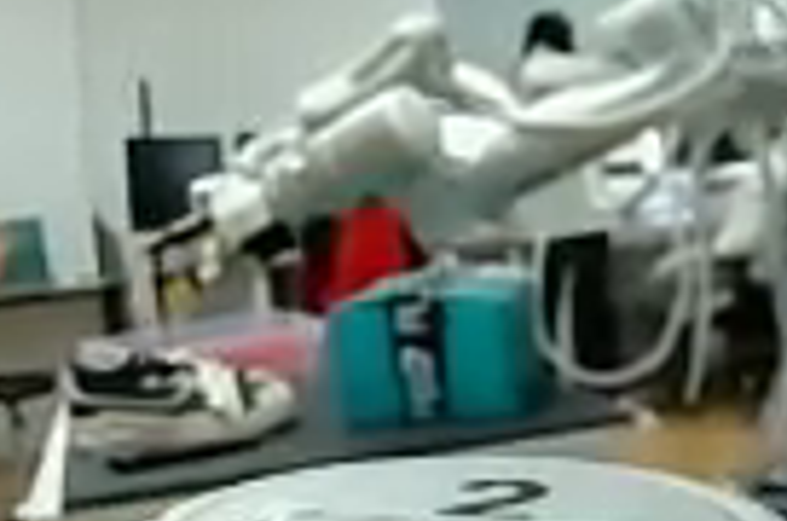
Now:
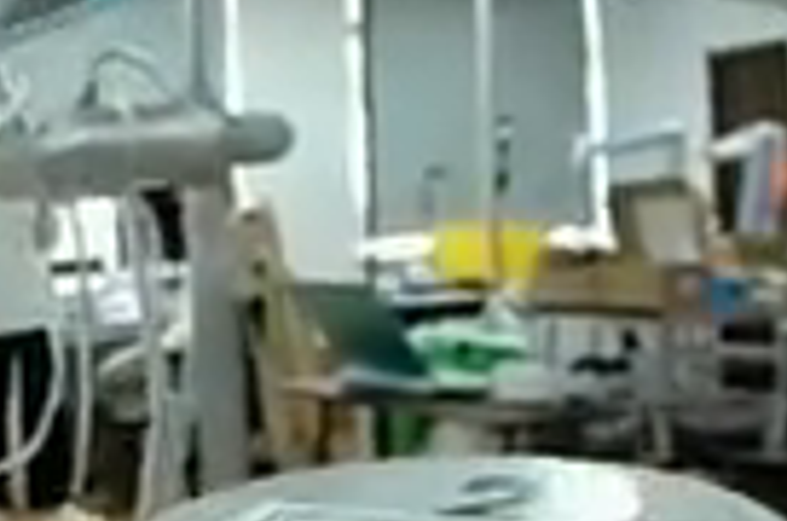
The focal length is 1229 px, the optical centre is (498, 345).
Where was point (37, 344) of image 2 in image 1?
[589, 254]
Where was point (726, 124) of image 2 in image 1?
out of view
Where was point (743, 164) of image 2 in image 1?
out of view
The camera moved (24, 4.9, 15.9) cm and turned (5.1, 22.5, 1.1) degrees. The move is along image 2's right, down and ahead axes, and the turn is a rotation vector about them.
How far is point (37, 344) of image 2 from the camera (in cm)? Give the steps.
Match in image 1: (589, 254)
Lens distortion: too large to triangulate
Estimated depth ≈ 420.3 cm
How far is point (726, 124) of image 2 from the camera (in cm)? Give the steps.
Match in image 1: out of view, so can't triangulate
Estimated depth ≈ 522.6 cm
